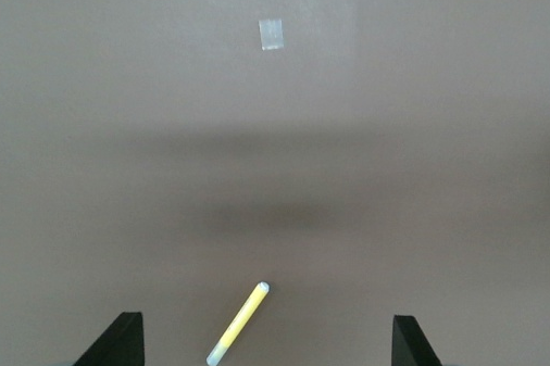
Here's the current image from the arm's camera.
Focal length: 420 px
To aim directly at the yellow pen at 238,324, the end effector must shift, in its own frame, down.
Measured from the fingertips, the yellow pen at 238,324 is 393 mm away.
